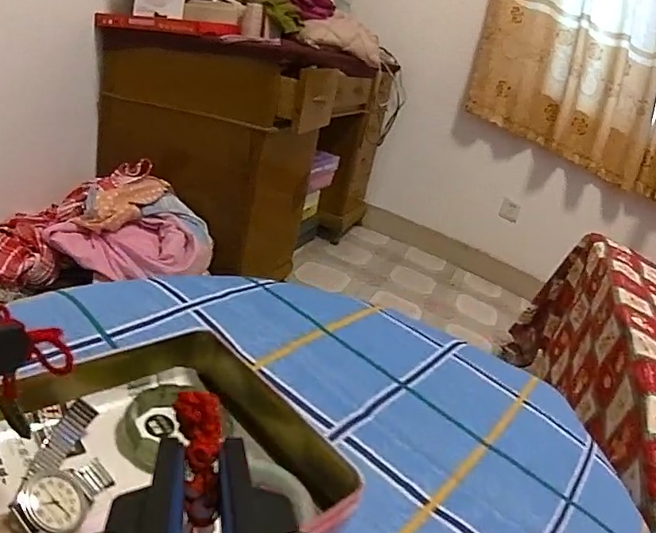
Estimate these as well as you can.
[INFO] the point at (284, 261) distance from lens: 158.2 cm
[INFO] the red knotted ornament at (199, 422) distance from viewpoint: 10.9 cm
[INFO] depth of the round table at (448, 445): 32.1 cm
